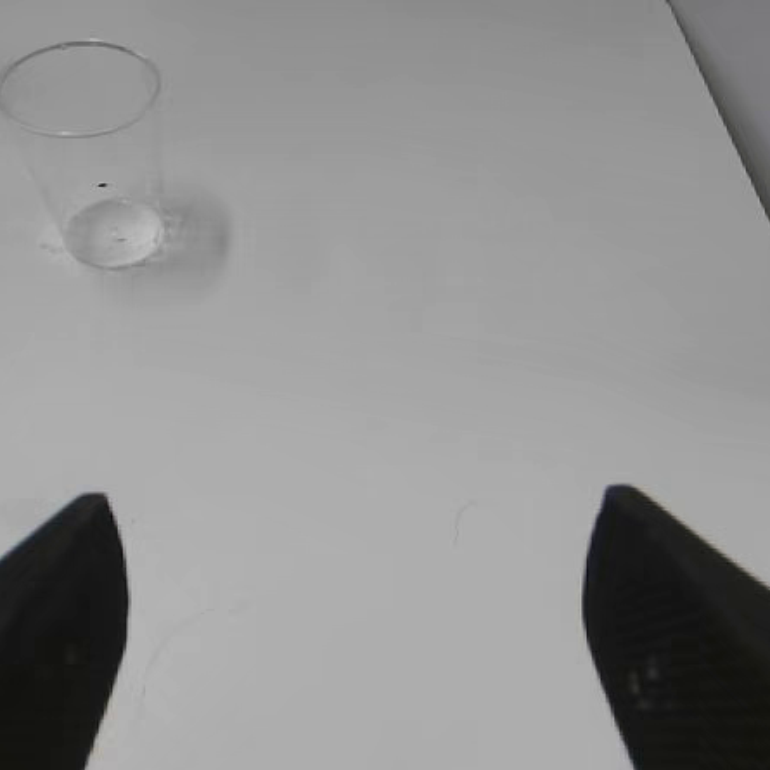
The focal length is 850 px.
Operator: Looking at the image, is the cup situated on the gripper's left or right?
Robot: The answer is left.
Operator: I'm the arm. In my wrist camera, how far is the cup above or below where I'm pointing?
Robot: Target offset 2.5 centimeters up.
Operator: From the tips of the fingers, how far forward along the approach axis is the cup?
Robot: Roughly 35.6 centimeters.
